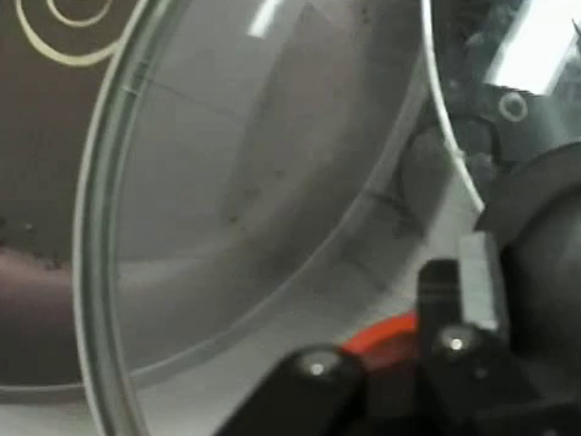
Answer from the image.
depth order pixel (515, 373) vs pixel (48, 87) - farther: pixel (48, 87)
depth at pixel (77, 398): 35 centimeters
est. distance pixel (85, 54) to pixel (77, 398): 14 centimeters
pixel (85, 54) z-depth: 38 centimeters
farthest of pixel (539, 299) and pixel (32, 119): pixel (32, 119)
